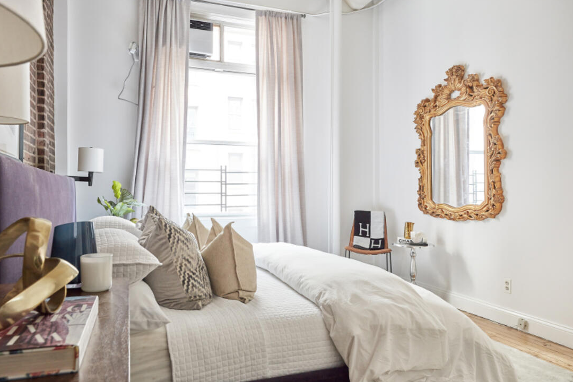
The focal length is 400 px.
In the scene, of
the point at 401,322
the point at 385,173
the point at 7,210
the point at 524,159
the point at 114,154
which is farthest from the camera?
the point at 385,173

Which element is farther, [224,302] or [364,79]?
[364,79]

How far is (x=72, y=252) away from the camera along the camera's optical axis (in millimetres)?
1168

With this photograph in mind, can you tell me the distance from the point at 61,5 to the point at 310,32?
255cm

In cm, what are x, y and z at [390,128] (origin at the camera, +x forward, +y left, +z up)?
(464, -118, 71)

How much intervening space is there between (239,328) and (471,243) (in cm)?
270

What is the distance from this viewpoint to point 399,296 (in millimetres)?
1713

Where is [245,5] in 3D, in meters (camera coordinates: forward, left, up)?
(4.37, 0.44, 2.01)

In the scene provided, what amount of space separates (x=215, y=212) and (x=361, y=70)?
7.86ft

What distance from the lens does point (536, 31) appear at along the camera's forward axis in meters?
3.02

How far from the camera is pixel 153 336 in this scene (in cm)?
140

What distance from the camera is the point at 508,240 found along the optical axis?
3.20m

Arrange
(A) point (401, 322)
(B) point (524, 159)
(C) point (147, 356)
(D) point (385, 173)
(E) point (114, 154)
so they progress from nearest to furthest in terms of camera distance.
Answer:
(C) point (147, 356), (A) point (401, 322), (B) point (524, 159), (E) point (114, 154), (D) point (385, 173)

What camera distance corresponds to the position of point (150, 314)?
4.54 ft

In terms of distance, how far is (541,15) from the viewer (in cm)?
299

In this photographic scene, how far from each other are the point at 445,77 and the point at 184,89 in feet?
8.35

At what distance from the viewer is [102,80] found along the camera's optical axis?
3.89 metres

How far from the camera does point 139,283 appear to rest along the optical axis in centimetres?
157

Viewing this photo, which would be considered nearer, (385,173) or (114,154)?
(114,154)

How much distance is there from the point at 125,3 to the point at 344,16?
2.43 metres

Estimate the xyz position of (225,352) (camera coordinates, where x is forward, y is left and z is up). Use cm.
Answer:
(145, 22, -58)

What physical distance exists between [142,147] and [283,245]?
6.40ft

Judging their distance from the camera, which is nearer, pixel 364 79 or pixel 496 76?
pixel 496 76
